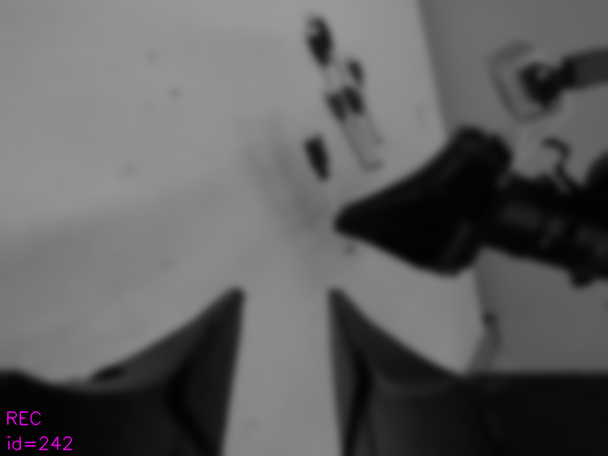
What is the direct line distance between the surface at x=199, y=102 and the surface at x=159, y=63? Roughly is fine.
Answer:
4 cm.
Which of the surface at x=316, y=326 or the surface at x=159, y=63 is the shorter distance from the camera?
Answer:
The surface at x=159, y=63.
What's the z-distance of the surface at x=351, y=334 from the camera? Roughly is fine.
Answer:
10 cm.
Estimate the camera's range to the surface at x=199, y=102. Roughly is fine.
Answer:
28 cm.
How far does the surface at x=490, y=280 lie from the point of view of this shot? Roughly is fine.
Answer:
76 cm.
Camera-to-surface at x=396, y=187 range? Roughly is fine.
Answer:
28 cm.
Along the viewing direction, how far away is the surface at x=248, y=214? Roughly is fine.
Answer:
31 cm.
